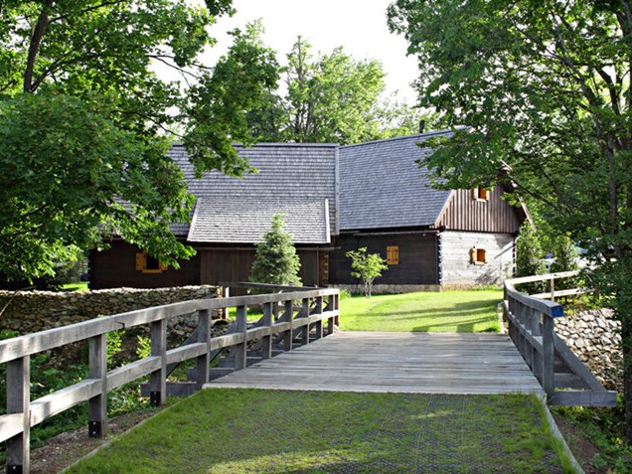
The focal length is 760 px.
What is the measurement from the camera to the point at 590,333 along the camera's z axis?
19321mm

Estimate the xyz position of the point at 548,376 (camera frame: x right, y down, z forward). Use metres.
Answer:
(2.29, 1.37, 7.39)

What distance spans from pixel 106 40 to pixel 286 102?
3320 cm

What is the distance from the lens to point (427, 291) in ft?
97.4

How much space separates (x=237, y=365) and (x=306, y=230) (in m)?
18.2

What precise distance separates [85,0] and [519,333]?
9.30 m

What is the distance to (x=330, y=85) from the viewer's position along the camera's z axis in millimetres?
45962

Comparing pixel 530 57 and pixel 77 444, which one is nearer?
pixel 77 444

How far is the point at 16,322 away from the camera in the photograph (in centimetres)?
2074

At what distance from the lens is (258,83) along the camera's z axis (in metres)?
14.5

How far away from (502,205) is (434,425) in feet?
89.6

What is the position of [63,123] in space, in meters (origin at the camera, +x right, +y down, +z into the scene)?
(-3.26, -1.46, 10.14)

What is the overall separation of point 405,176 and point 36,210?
2157 centimetres

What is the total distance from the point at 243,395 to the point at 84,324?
7.67ft

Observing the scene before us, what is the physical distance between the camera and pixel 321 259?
2870 cm

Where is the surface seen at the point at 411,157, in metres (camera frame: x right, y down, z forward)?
(4.08, -3.38, 32.29)

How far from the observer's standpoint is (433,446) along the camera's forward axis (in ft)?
18.5

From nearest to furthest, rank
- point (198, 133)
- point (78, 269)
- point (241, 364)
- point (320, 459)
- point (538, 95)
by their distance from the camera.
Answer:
point (320, 459), point (241, 364), point (538, 95), point (198, 133), point (78, 269)

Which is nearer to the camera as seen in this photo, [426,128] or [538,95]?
[538,95]

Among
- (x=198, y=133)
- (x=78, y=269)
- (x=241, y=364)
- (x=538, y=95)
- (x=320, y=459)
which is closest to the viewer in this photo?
(x=320, y=459)

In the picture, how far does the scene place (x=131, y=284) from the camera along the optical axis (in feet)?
92.5

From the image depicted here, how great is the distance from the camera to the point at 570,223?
11690mm

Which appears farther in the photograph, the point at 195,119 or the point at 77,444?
the point at 195,119
